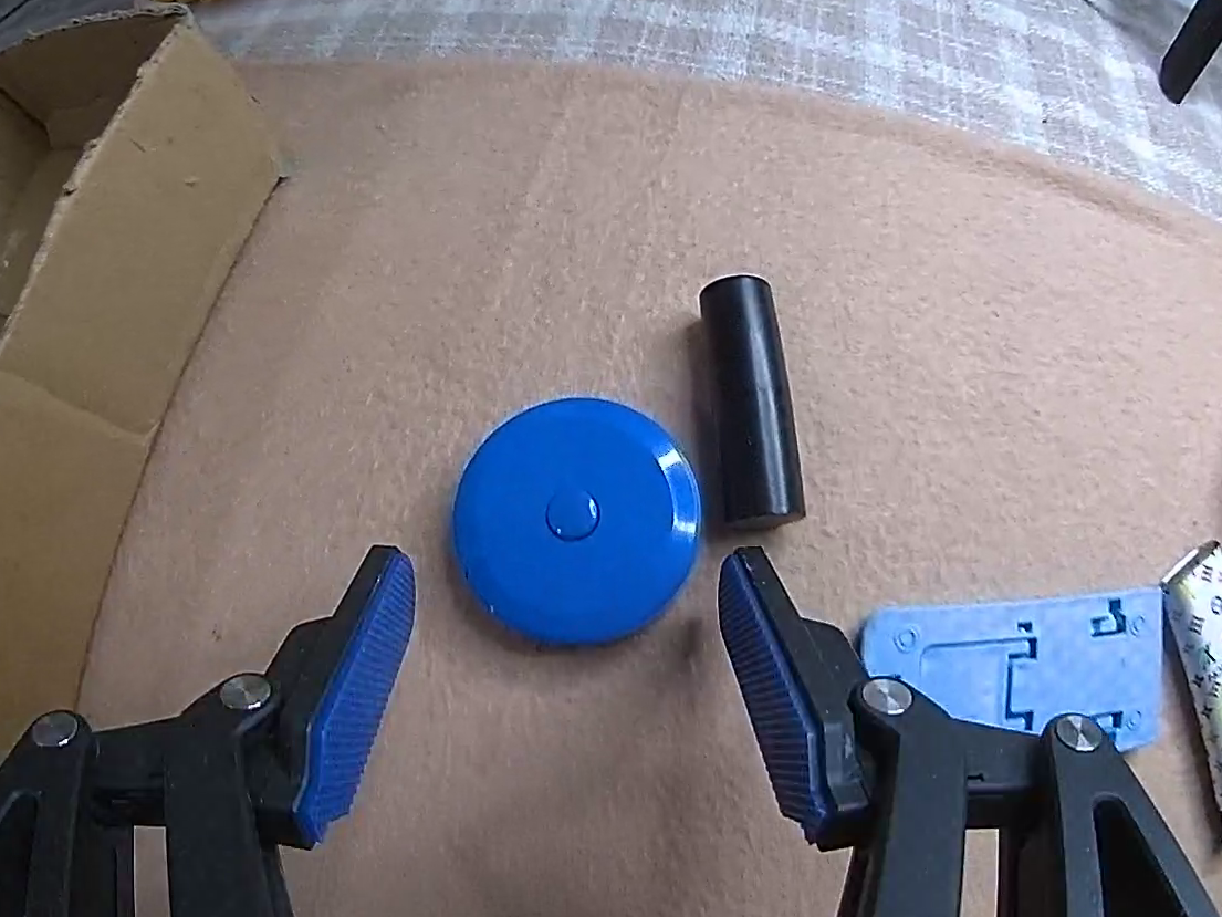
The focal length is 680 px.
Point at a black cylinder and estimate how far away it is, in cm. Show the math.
Location: (749, 417)
Edge pixels: (713, 406), (791, 397)
Size in the image = sqrt((791 - 713)^2 + (406 - 397)^2) = 79 px
True size ≈ 1.6 cm
Depth = focal length * true size / size in the image = 680 * 1.6 / 79 = 13.8 cm
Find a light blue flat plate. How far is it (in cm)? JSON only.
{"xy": [1015, 663], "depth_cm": 10.9}
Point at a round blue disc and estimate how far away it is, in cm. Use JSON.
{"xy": [575, 519], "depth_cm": 12.9}
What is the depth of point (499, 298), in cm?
16.6
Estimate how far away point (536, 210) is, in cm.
17.3
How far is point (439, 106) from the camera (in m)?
0.195
